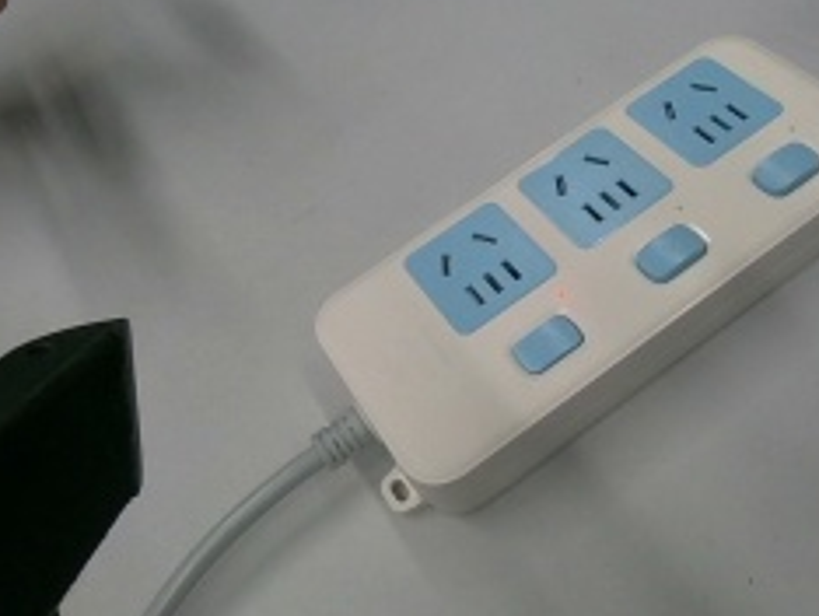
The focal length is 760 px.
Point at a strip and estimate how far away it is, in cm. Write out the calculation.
Location: (610, 264)
Endpoints: (535, 160), (671, 359)
Size in the image = √((671 - 535)² + (359 - 160)²) = 241 px
Actual size ≈ 7.2 cm
Depth = focal length × actual size / size in the image = 760 × 7.2 / 241 = 22.7 cm
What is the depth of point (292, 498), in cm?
22.9
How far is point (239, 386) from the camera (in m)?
0.255
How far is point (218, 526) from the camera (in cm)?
21.2
